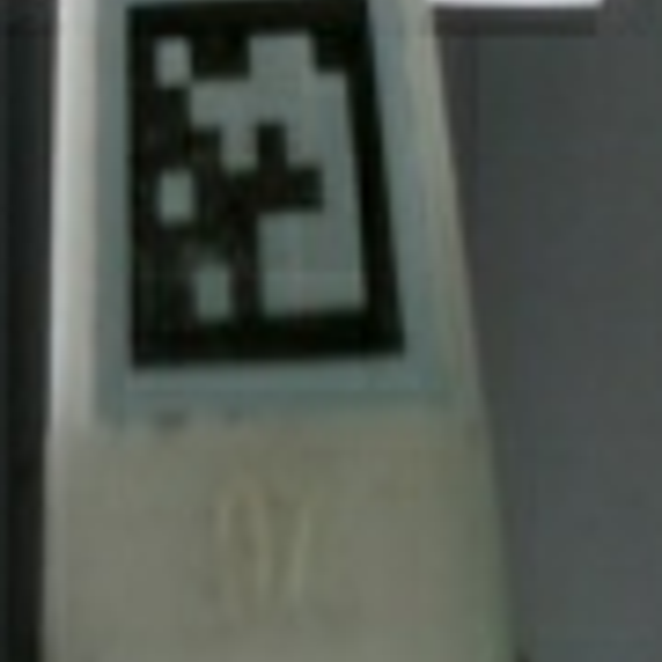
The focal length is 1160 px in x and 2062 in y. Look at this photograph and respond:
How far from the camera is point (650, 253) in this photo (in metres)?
0.298

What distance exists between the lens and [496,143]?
274mm

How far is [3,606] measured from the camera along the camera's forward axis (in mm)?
331

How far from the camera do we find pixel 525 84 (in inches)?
10.55

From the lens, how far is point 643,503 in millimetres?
343

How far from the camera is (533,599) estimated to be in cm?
35.5

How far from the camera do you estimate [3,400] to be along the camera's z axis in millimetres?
293

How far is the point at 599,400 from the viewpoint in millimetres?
320

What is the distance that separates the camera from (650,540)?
351 millimetres
